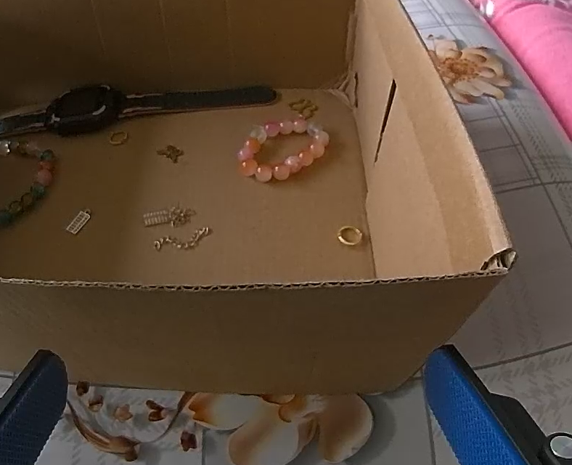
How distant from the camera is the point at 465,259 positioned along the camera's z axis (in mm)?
115

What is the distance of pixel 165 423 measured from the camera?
17.8 cm

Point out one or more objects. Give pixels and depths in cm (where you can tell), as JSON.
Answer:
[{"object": "small pink bead bracelet", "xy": [284, 151]}, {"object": "open cardboard box", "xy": [120, 329], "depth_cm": 11.9}, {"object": "black watch", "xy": [91, 111], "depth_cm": 27.5}, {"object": "large multicoloured bead bracelet", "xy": [1, 191]}]

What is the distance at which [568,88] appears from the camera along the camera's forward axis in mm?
298

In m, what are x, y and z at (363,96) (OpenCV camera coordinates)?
(0.047, -0.081, 0.255)

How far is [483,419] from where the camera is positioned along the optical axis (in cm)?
7.9

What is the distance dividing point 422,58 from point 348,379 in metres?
0.121

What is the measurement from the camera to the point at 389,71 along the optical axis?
18.7cm

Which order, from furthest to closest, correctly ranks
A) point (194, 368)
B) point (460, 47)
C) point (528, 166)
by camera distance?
point (460, 47) → point (528, 166) → point (194, 368)

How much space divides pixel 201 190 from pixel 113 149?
0.238ft

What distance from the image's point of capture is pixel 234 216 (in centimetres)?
24.3

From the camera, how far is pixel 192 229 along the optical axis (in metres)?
0.237

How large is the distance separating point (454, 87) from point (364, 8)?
110 millimetres

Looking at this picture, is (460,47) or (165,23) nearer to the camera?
(165,23)

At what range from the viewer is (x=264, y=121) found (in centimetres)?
28.7

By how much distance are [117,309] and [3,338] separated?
6.7 cm

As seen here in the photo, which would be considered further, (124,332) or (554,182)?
(554,182)

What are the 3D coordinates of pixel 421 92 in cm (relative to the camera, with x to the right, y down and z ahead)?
(4.8, -4.9, 14.7)
